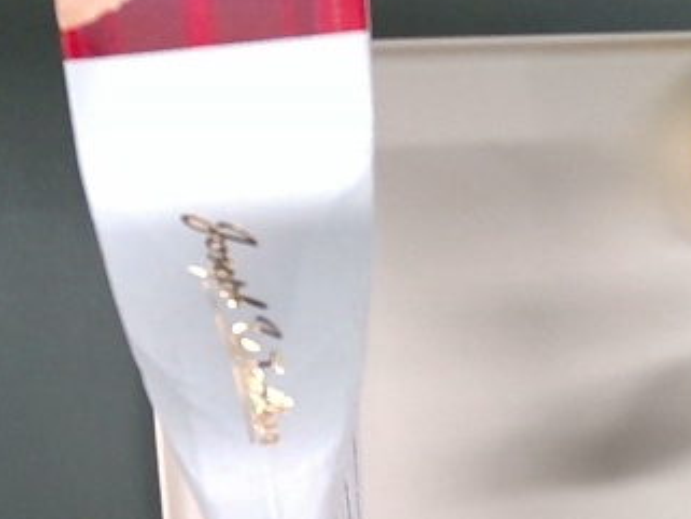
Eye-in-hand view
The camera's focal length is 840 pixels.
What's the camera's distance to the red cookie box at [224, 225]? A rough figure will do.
10 cm
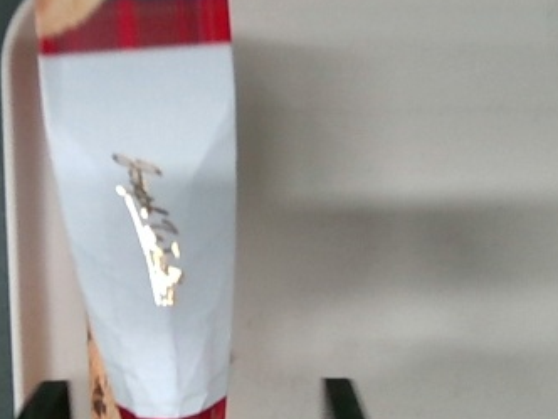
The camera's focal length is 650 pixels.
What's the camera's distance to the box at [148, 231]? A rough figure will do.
12 cm
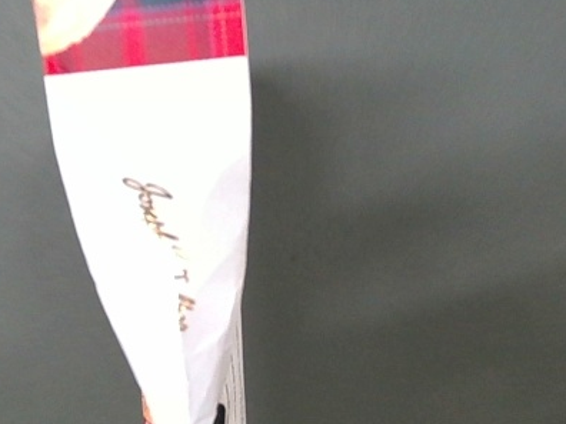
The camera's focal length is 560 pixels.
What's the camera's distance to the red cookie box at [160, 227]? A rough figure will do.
10 cm
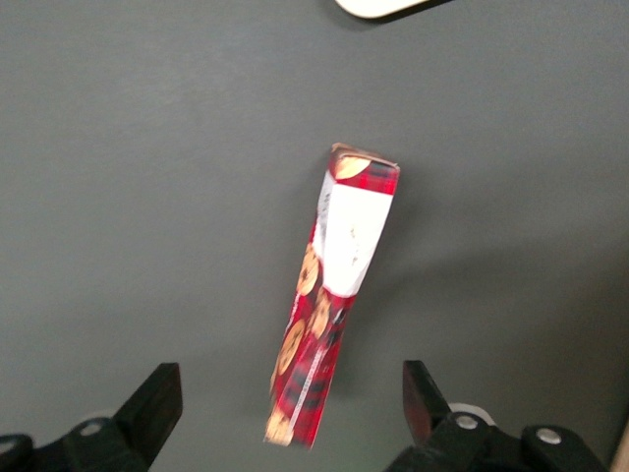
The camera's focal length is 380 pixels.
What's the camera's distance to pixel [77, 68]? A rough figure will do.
31 cm
